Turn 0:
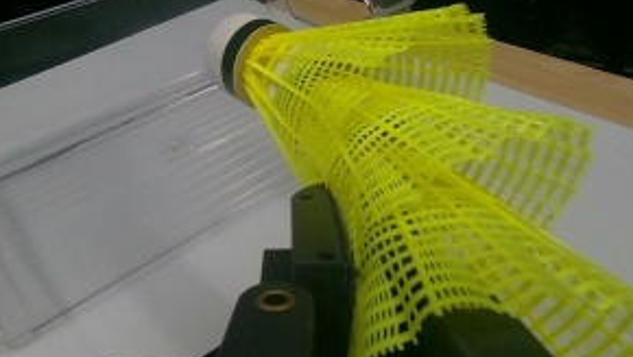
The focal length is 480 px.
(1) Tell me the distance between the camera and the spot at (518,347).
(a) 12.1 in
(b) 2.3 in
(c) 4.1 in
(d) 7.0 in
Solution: (b)
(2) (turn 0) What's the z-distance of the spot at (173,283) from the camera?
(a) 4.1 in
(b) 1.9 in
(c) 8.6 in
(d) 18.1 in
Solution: (c)
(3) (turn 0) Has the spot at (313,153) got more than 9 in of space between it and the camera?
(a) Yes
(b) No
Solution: (b)
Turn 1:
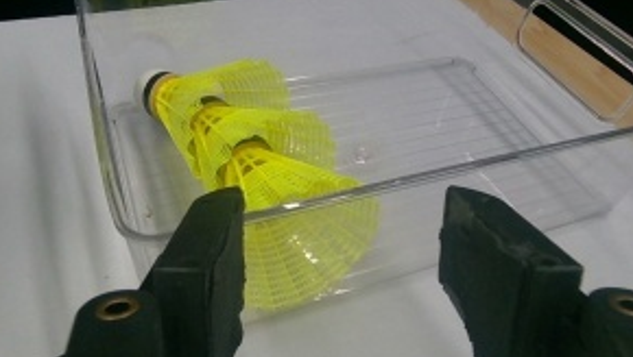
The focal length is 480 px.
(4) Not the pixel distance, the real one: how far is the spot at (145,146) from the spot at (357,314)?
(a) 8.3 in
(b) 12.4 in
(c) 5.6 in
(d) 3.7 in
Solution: (c)
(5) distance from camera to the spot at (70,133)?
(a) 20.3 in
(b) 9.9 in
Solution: (b)
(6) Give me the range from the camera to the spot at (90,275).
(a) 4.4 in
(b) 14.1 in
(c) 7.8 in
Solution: (c)
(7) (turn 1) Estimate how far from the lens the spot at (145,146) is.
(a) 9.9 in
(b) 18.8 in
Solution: (a)
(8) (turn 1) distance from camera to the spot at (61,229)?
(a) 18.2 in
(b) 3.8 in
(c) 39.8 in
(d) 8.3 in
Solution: (d)
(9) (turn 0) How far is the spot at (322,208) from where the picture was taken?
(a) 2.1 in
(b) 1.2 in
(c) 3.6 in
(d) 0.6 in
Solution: (c)
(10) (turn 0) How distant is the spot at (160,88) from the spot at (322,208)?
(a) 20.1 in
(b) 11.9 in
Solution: (b)
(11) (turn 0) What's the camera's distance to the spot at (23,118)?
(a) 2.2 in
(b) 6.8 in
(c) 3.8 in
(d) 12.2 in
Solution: (d)
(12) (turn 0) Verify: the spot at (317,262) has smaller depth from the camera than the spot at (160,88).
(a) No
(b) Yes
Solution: (b)
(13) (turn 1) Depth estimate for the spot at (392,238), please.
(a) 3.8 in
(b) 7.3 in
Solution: (b)
